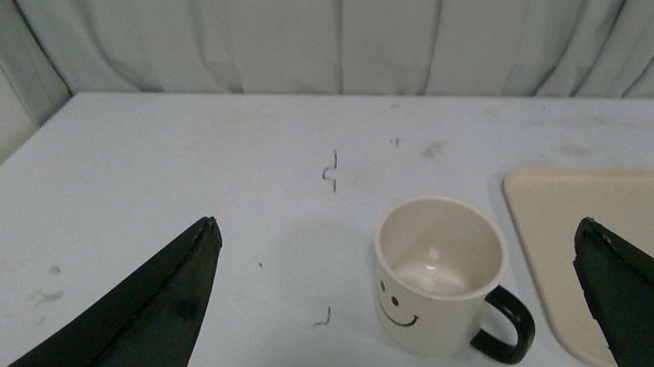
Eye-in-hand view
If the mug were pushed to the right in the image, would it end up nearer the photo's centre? no
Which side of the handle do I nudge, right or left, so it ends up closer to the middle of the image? right
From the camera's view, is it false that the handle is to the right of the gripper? no
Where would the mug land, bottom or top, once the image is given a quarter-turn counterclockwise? top
